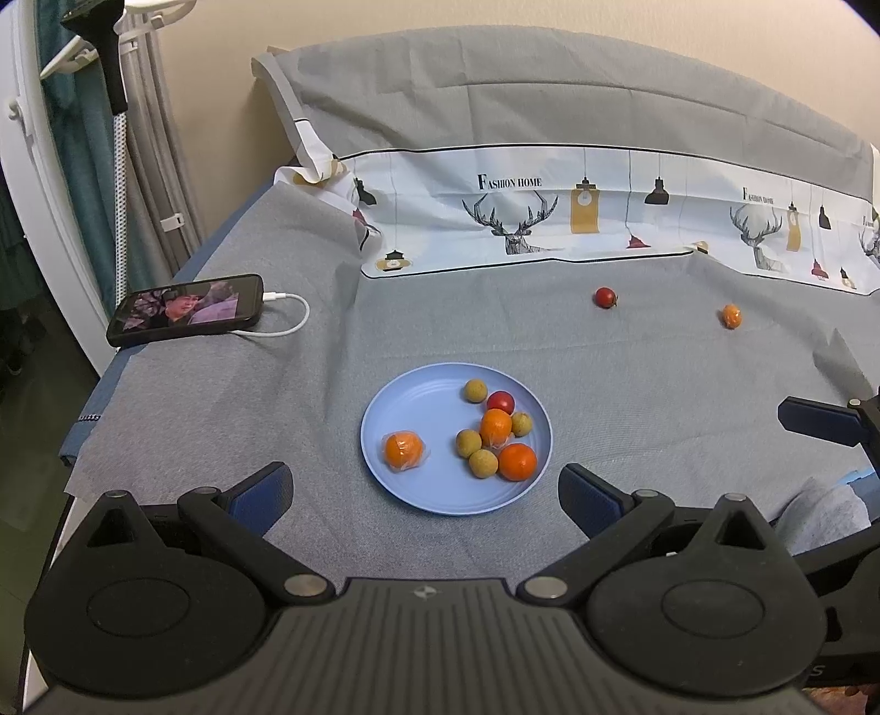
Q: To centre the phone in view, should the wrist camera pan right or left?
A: Left.
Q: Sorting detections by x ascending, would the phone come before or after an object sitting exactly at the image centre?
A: Before.
